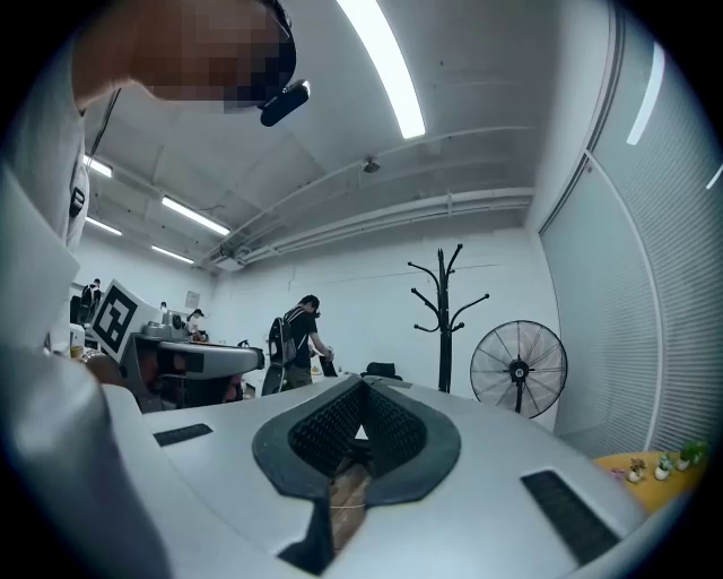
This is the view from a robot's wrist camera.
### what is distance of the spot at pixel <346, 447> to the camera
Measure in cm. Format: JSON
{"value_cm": 7.4}

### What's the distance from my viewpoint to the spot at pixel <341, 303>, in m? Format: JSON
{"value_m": 2.439}

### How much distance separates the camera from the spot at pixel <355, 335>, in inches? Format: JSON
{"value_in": 87.2}

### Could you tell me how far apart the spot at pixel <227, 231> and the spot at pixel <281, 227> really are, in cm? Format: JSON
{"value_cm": 106.3}

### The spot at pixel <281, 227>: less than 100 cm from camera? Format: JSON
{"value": false}

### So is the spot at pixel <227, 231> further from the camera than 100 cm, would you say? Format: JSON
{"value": true}

